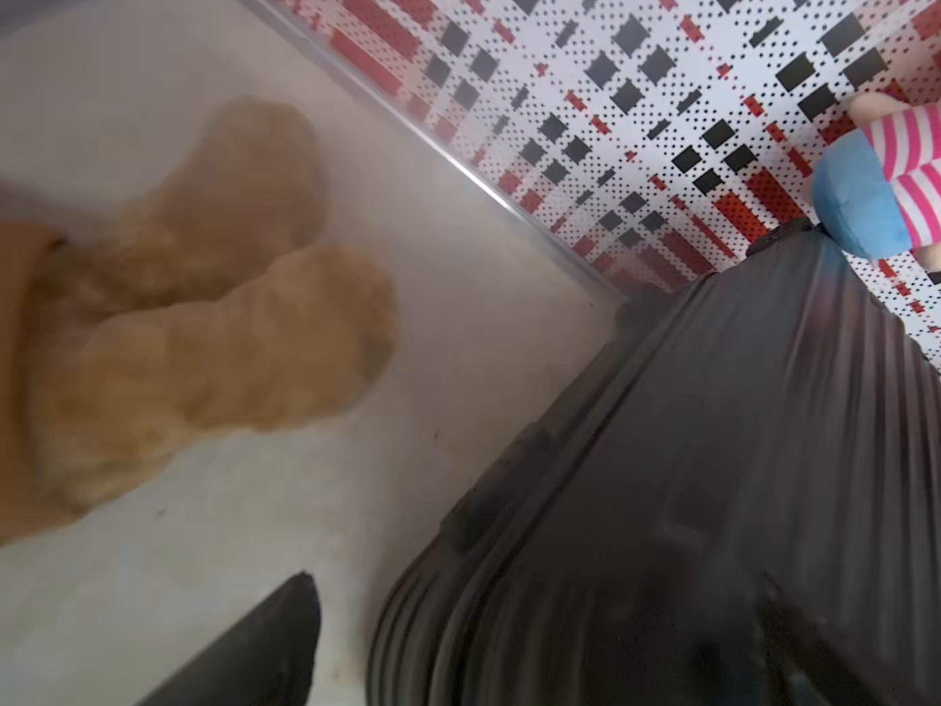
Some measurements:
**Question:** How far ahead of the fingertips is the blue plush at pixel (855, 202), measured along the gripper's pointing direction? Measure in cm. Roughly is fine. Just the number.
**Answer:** 25

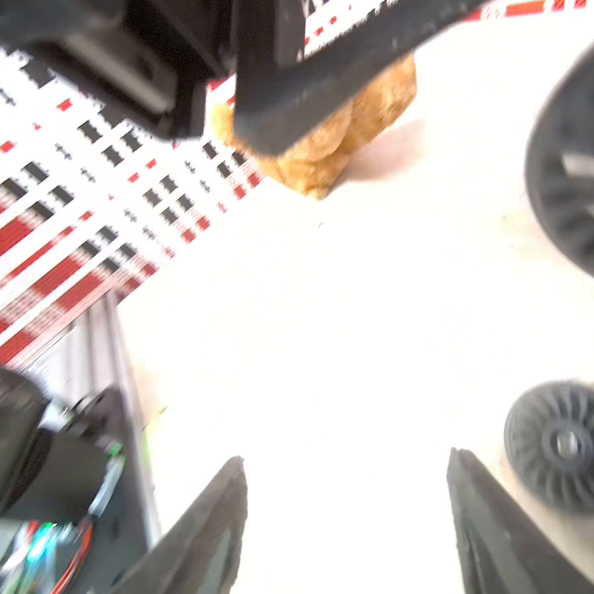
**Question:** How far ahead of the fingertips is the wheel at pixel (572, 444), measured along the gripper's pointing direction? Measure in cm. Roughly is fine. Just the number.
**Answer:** 6

